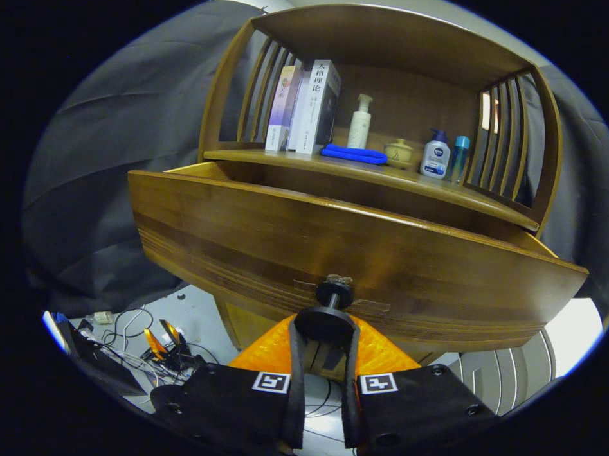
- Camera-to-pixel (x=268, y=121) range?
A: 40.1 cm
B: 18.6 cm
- A: 40.1 cm
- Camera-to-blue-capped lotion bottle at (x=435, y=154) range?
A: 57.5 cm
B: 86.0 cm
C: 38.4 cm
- C: 38.4 cm
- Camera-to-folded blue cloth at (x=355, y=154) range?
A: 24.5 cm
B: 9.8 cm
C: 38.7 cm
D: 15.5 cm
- C: 38.7 cm
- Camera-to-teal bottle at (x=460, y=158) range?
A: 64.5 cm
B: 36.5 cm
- B: 36.5 cm
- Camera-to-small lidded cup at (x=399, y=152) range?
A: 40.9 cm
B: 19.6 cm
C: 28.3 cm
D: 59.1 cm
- A: 40.9 cm
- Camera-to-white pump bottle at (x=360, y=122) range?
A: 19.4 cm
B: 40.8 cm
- B: 40.8 cm
